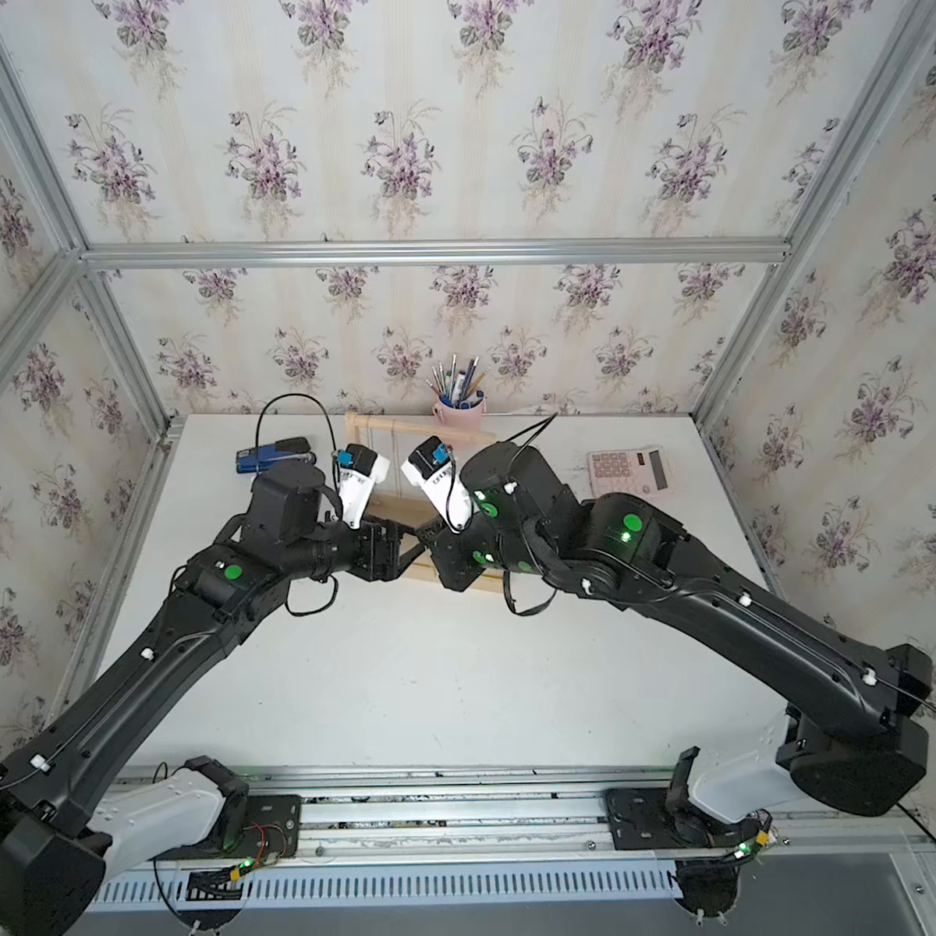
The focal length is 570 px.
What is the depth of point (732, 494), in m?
1.176
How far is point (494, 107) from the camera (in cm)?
83.4
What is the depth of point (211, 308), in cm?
106.4
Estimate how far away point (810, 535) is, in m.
0.970
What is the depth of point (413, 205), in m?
0.937
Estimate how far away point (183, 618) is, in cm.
48.5
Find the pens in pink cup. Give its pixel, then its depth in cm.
(458, 388), 113.7 cm
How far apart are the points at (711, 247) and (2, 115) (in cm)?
108.9
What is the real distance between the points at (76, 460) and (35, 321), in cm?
25.9
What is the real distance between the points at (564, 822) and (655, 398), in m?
0.861
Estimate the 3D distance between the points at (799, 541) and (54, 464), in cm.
126.3
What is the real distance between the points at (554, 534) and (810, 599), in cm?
76.1
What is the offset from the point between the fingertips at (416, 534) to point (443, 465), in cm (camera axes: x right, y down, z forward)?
2.7, -7.9, -10.9
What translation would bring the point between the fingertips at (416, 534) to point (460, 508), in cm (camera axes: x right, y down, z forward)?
4.1, -3.9, -13.0
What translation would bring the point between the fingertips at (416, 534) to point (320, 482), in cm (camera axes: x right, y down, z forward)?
-9.4, -6.2, -9.8
